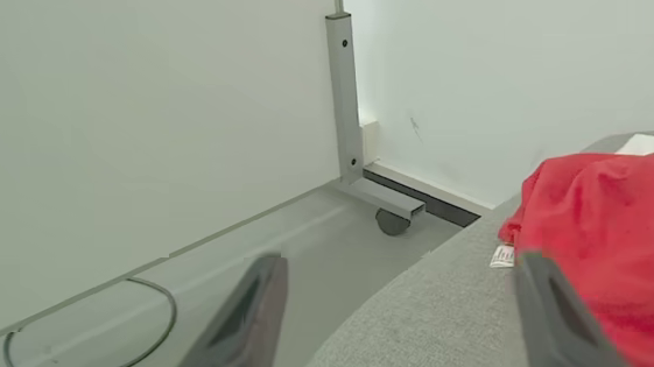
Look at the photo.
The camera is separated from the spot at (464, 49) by 0.915m.
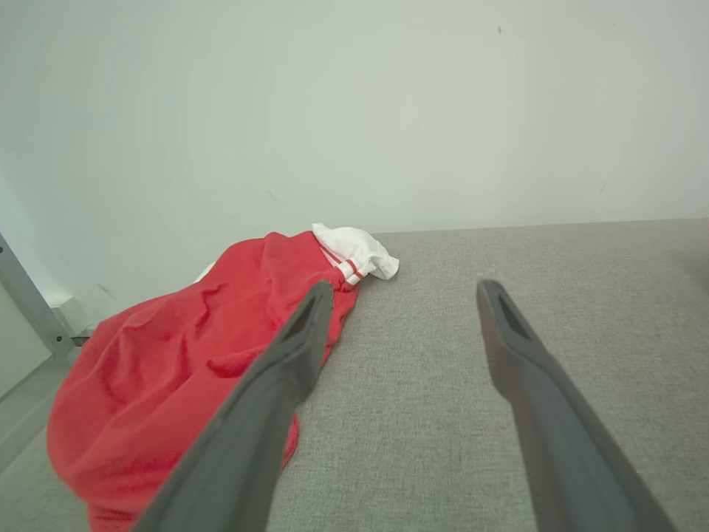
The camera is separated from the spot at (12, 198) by 0.805m.
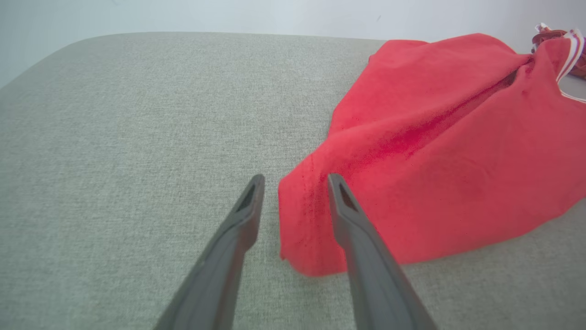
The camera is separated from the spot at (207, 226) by 0.141m.
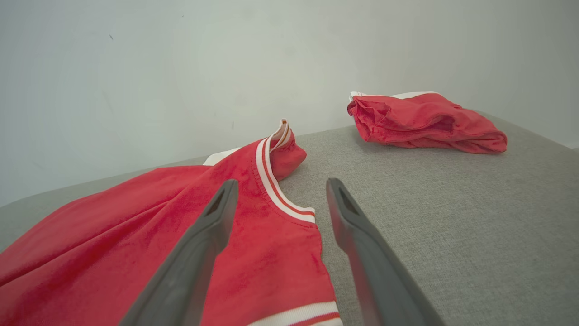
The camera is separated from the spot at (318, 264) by 0.160m.
